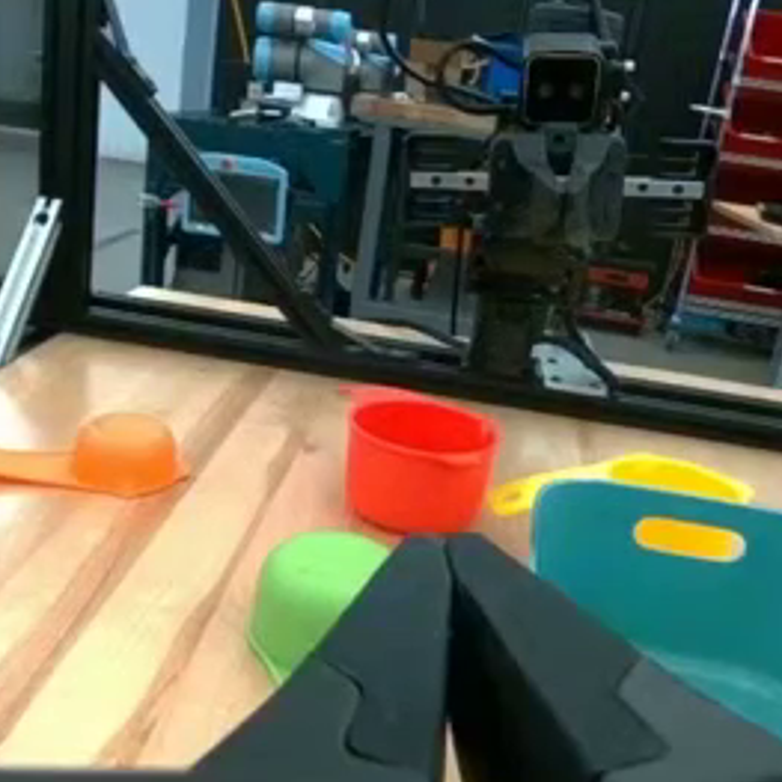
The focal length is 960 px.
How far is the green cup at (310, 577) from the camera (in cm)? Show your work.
Real size ≈ 6.2 cm
Edge pixels: (253, 649), (346, 533)
Size in the image = √((346 - 253)² + (649 - 533)²) = 149 px
Depth = focal length · real size / size in the image = 960 · 6.2 / 149 = 39.9 cm
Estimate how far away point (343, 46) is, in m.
2.829
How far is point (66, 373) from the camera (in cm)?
69.0
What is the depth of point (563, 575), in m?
0.412
